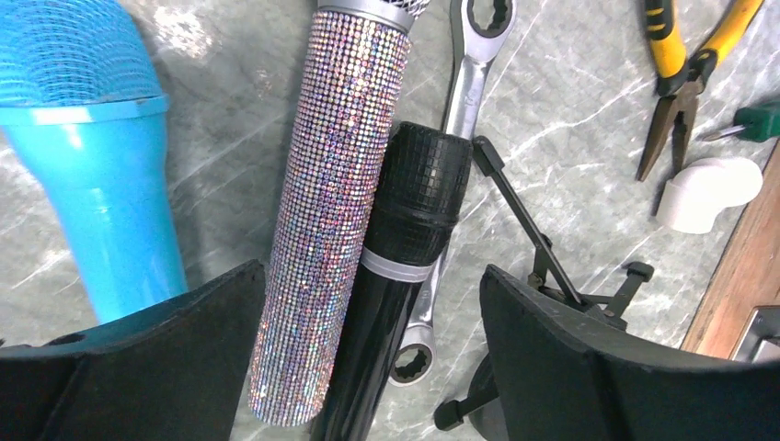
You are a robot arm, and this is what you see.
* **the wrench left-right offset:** 5 cm right.
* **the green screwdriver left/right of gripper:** Right.
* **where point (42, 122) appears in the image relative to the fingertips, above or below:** Above.
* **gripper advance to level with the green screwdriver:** 16 cm.
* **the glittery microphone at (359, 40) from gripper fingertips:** 8 cm.
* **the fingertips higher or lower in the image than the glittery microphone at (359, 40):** Lower.
